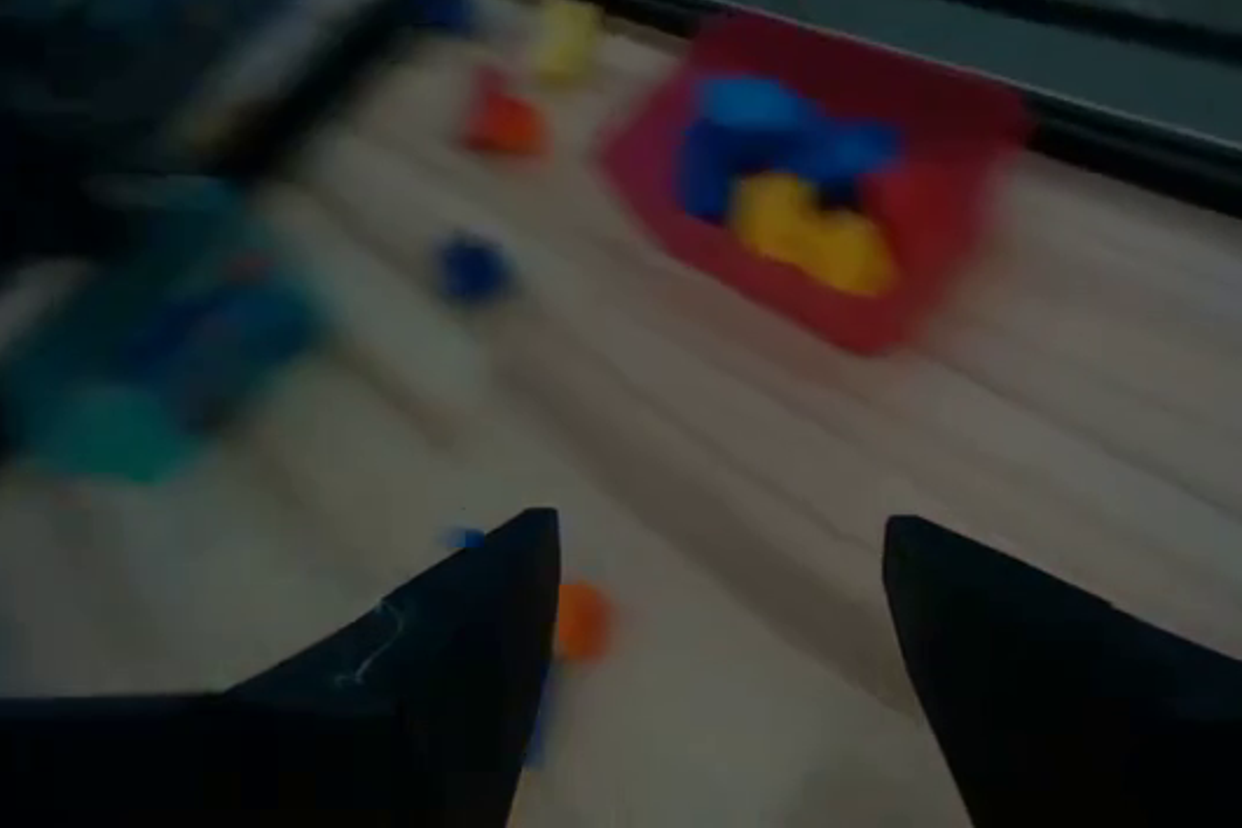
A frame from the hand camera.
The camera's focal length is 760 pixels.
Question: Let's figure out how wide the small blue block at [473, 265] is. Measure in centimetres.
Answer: 4.2 cm.

